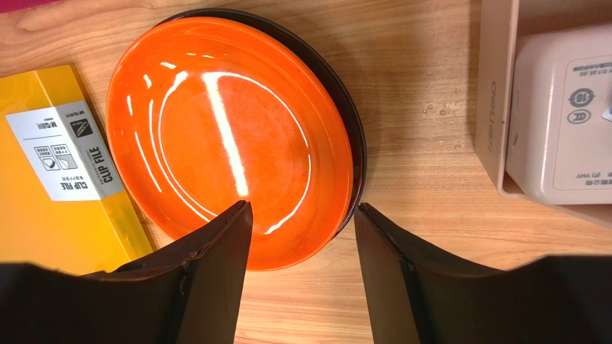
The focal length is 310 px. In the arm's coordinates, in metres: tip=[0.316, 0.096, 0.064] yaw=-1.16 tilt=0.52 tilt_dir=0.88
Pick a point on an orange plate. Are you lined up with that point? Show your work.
Orange plate: pixel (230, 140)
Where the gripper would land: (313, 182)
Error right in the picture ≈ -0.052 m
Error up in the picture ≈ 0.019 m
Picture right, in the arm's axes = (cos(yaw), sin(yaw)) = (cos(-1.16), sin(-1.16)) = (0.399, -0.917)
Picture up, in the arm's axes = (-sin(yaw), cos(yaw)) = (0.917, 0.399)
Move = error right × picture right + error up × picture up = -0.052 × (0.399, -0.917) + 0.019 × (0.917, 0.399) = (-0.003, 0.055) m
New position = tip + move = (0.316, 0.096) + (-0.003, 0.055) = (0.313, 0.151) m
Distance to move = √((-0.003)² + 0.055²) = 0.055 m
Lined up (within 0.02 m)? 0.055 ≥ 0.02, so no
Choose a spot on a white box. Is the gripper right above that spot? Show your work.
White box: pixel (560, 122)
Where the gripper would land: (313, 182)
Error right in the picture ≈ 0.090 m
Error up in the picture ≈ 0.050 m
Picture right, in the arm's axes = (cos(yaw), sin(yaw)) = (cos(-1.16), sin(-1.16)) = (0.399, -0.917)
Picture up, in the arm's axes = (-sin(yaw), cos(yaw)) = (0.917, 0.399)
Move = error right × picture right + error up × picture up = 0.090 × (0.399, -0.917) + 0.050 × (0.917, 0.399) = (0.082, -0.063) m
New position = tip + move = (0.316, 0.096) + (0.082, -0.063) = (0.398, 0.033) m
Distance to move = √(0.082² + (-0.063)²) = 0.103 m
Lined up (within 0.02 m)? 0.103 ≥ 0.02, so no
